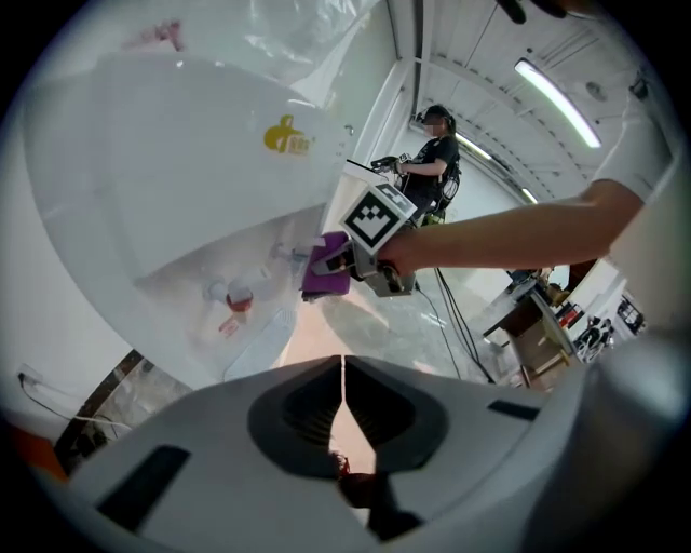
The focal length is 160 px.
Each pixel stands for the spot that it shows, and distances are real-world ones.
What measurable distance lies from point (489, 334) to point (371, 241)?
208.0 cm

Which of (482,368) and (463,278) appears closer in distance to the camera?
(482,368)

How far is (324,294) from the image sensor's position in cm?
32.2

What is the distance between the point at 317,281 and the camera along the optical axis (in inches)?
12.18

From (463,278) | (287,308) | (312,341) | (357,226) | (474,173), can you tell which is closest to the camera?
(357,226)

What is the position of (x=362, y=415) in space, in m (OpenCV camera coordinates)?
(0.012, 0.088, 0.083)

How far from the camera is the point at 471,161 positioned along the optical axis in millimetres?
3142

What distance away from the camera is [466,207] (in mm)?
3785

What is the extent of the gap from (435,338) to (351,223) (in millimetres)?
1340

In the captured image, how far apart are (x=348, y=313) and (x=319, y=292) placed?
2.534ft

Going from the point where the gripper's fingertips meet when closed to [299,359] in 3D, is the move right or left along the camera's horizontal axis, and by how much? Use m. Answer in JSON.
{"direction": "left", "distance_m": 0.217}

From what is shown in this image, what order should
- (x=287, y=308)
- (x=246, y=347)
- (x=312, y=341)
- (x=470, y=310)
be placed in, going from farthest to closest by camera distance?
(x=470, y=310) → (x=312, y=341) → (x=287, y=308) → (x=246, y=347)

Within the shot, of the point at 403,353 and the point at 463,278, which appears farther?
the point at 463,278

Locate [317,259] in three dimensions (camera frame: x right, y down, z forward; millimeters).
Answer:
(-47, -30, 304)

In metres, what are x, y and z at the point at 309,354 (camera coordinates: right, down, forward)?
(-0.167, 0.400, 0.764)

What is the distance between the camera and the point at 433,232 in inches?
8.08

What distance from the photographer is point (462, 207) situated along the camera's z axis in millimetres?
3830

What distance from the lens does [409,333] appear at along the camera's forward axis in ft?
3.669

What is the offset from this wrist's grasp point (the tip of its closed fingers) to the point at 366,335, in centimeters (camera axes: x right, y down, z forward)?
(14.1, 32.0, 86.4)

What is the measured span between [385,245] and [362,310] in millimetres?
942

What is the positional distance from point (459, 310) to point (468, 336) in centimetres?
37.1

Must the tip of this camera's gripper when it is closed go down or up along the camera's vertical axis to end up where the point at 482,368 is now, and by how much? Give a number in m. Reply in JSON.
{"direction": "down", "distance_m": 0.779}

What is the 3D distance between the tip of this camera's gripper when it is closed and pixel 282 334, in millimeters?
292

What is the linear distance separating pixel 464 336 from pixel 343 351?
1284mm

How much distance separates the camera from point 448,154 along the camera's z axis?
0.937 meters

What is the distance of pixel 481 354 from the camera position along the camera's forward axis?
1.194 meters

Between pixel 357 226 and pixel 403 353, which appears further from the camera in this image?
pixel 403 353
